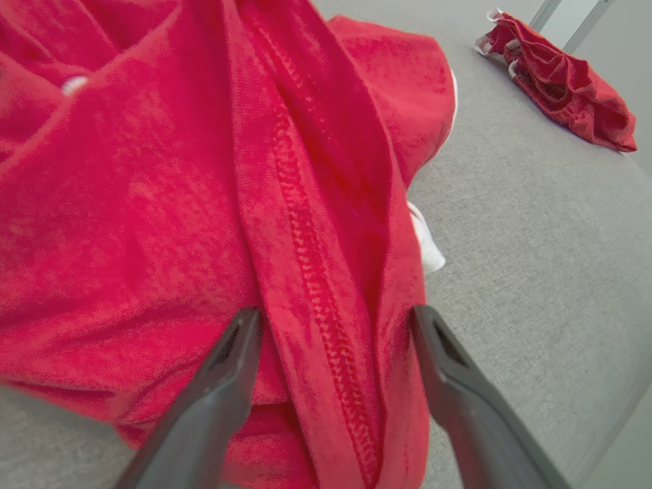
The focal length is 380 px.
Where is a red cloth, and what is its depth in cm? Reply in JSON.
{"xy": [574, 97], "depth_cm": 34.8}
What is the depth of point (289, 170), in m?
0.10
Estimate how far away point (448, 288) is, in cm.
18.3
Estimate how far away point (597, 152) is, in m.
0.38
